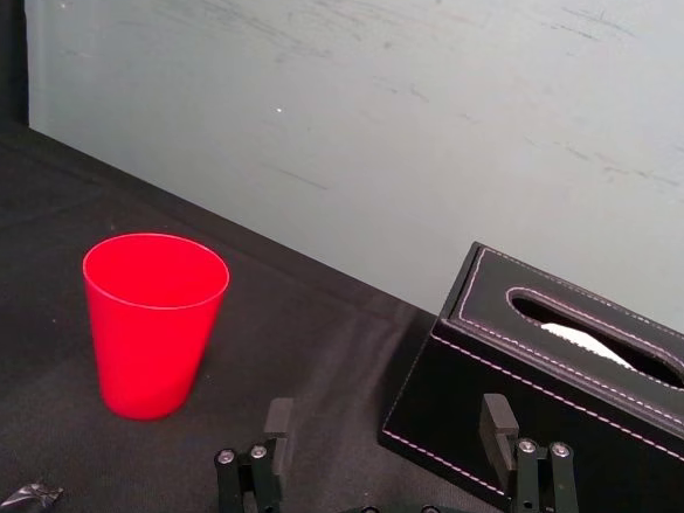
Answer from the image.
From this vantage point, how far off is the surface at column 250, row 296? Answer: ~14.1 inches
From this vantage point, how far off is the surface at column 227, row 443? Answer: ~9.5 inches
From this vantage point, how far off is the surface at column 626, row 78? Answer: ~21.5 inches
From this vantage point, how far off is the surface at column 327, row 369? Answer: ~12.3 inches
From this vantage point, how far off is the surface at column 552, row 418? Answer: ~8.6 inches
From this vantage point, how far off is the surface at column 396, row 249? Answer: ~28.4 inches
